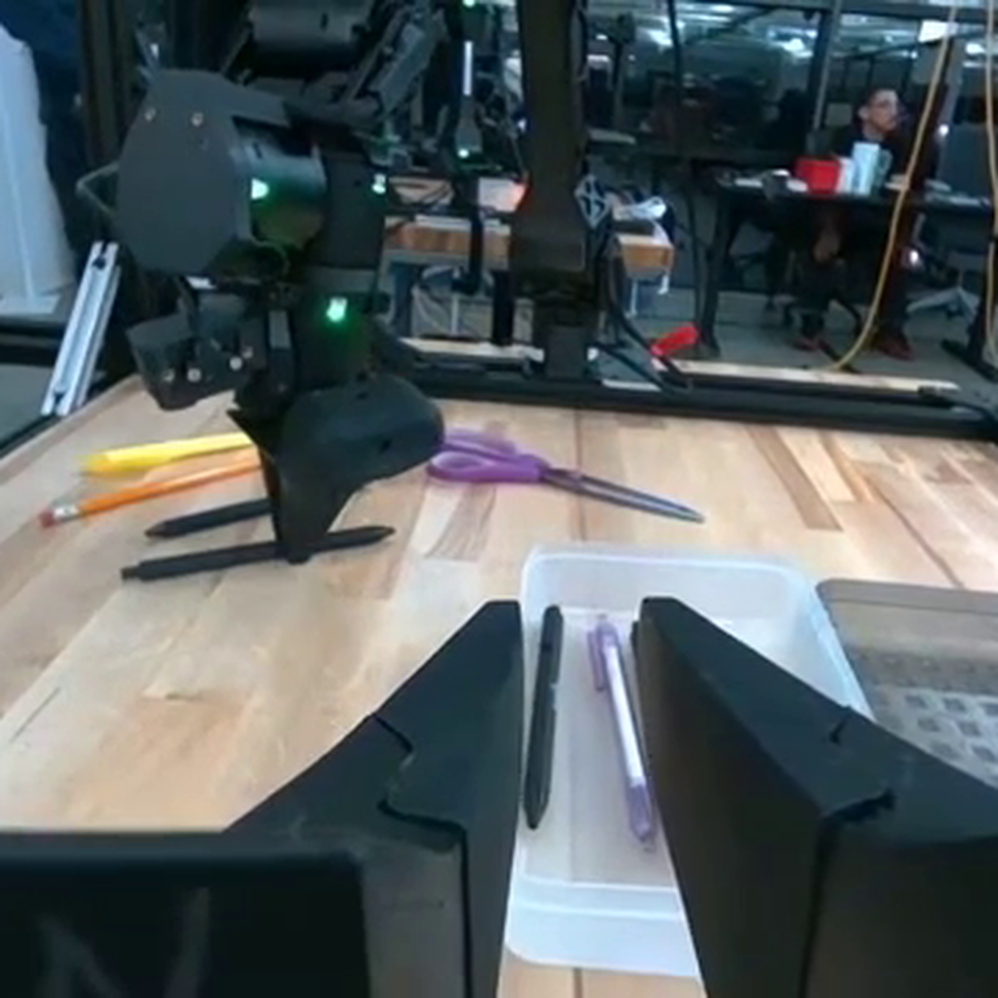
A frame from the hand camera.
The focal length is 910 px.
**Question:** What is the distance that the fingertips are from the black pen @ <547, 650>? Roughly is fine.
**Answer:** Around 12 inches.

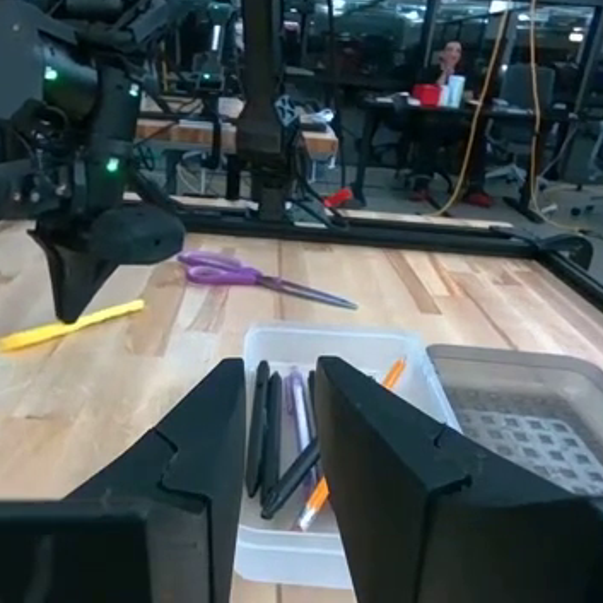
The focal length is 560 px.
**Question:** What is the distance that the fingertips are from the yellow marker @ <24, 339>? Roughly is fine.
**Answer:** Around 16 inches.

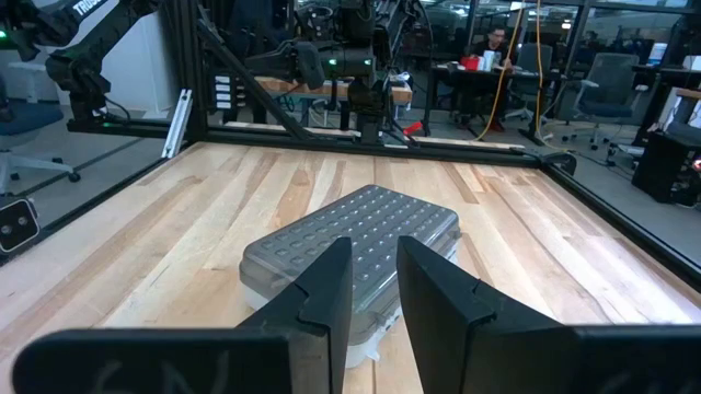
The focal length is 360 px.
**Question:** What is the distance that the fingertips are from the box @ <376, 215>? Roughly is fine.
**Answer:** Around 11 inches.

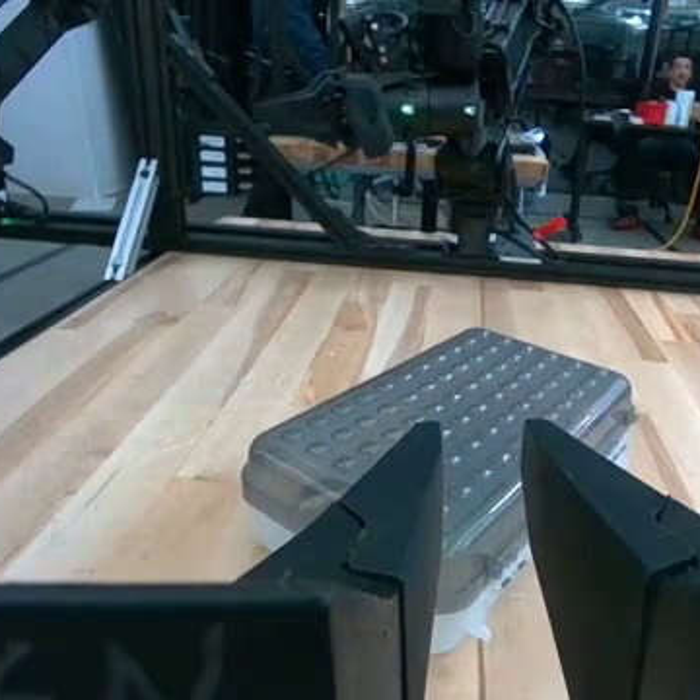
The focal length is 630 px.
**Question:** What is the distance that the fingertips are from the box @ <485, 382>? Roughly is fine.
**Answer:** Around 11 inches.

